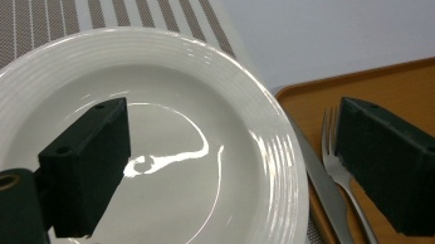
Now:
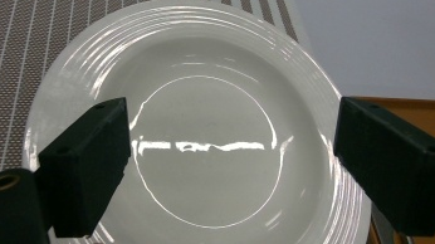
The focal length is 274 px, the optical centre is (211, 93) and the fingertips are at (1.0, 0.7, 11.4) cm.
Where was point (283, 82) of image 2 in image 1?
[208, 90]
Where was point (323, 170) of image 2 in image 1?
[258, 172]
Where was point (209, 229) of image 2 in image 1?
out of view
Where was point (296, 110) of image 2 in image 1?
[225, 115]
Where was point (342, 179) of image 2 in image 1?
[277, 179]
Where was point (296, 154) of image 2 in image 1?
[231, 160]
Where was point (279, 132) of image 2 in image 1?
[212, 142]
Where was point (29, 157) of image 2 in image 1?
out of view
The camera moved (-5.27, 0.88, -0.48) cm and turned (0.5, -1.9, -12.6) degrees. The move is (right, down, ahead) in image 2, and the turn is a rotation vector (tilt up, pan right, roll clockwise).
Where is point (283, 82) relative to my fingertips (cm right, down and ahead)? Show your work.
In image 1: (208, 90)
Lens distortion: small
Corrected for the turn = (208, 90) rotated by (-0.5, 1.9, 12.6) degrees = (217, 93)
Parallax in x = 217 - 283 = -66 px
Pixels from centre = 217 - 211 = 6 px
Depth = (focal length * move right - pixels from centre * move ahead) / parallax = (274 * (-5.27) - 6 * (-0.48)) / (-66) = (-1443.98 - (-2.88)) / (-66) = -1441.1 / (-66) = 21.8 cm
Right of the camera = (x - centre x) * depth / focal length = (283 - 211) * 21.8 / 274 = 5.7 cm
Down from the camera = (y - centre y) * depth / focal length = (82 - 93) * 21.8 / 274 = -0.9 cm
From the fingertips = (right, down, depth) - fingertips = (5.7, -0.9, 21.8) - (1.0, 0.7, 11.4) = (4.7, -1.6, 10.4) cm
Would the fingertips close on that exact spot? no
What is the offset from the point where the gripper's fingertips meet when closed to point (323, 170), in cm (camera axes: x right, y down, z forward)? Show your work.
In image 1: (258, 172)
Lens distortion: small
Corrected for the turn = (258, 172) rotated by (-0.5, 1.9, 12.6) degrees = (249, 184)
Parallax in x = 249 - 323 = -74 px
Pixels from centre = 249 - 211 = 38 px
Depth = (focal length * move right - pixels from centre * move ahead) / parallax = (274 * (-5.27) - 38 * (-0.48)) / (-74) = (-1443.98 - (-18.24)) / (-74) = -1425.74 / (-74) = 19.3 cm
Right of the camera = (x - centre x) * depth / focal length = (323 - 211) * 19.3 / 274 = 7.9 cm
Down from the camera = (y - centre y) * depth / focal length = (170 - 93) * 19.3 / 274 = 5.4 cm
From the fingertips = (right, down, depth) - fingertips = (7.9, 5.4, 19.3) - (1.0, 0.7, 11.4) = (6.9, 4.7, 7.9) cm
Would the fingertips close on that exact spot? no
